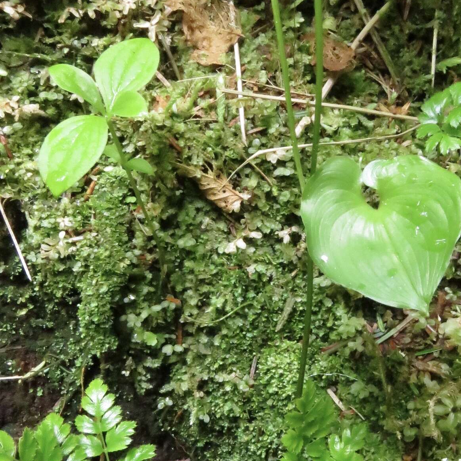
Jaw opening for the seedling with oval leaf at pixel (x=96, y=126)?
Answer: Roughly 2.2 inches.
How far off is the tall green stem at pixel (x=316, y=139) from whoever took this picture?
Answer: Roughly 7.2 inches.
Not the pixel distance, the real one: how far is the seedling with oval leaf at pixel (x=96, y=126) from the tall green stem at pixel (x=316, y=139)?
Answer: Roughly 2.8 inches.
